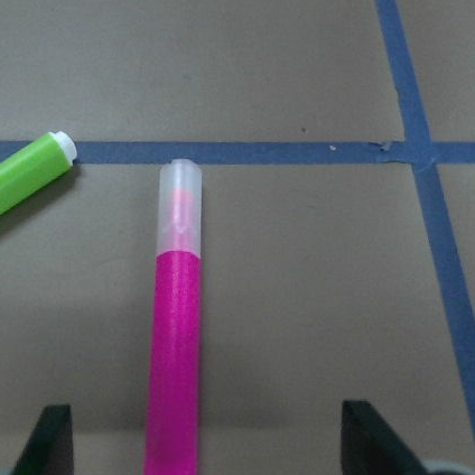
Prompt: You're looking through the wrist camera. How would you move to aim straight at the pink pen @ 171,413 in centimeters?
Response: Jog 1.0 cm left and 0.4 cm up.

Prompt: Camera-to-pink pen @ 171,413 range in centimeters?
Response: Maybe 15.8 cm.

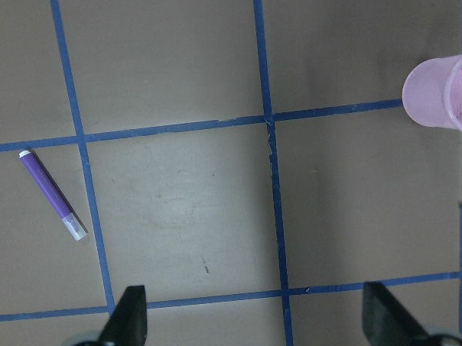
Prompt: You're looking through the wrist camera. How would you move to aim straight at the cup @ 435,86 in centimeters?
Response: Jog 19.8 cm right and 11.3 cm up.

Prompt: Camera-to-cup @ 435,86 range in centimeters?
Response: Maybe 35.6 cm.

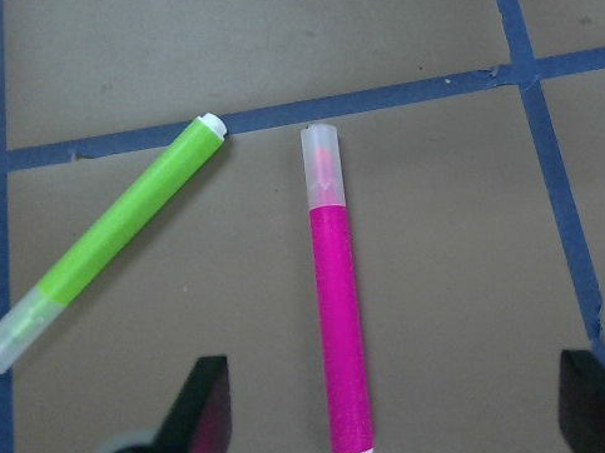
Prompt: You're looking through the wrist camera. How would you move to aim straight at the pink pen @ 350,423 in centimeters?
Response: Jog 1.1 cm left and 4.6 cm down.

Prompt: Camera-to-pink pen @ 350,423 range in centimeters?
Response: Maybe 21.6 cm.

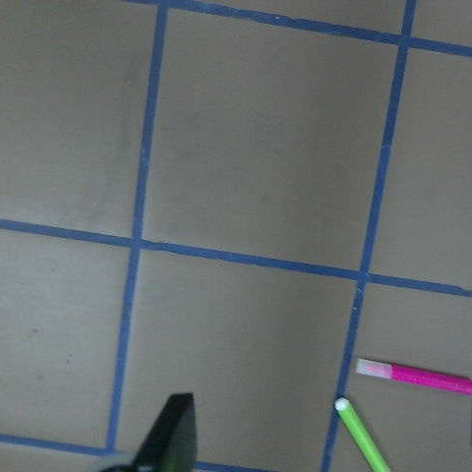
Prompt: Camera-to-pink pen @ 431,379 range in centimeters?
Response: Maybe 49.0 cm.

